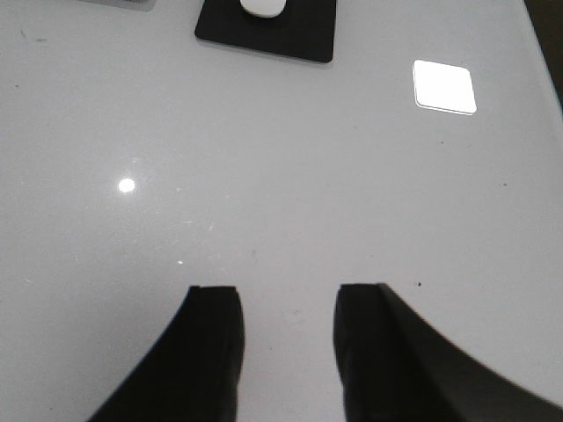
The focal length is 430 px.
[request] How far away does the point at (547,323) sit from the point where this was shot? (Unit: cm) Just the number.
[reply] 38.6
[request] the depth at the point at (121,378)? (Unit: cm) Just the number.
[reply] 31.6
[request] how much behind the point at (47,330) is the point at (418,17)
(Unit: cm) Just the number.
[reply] 25.8
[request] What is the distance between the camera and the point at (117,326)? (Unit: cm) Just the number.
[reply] 33.3
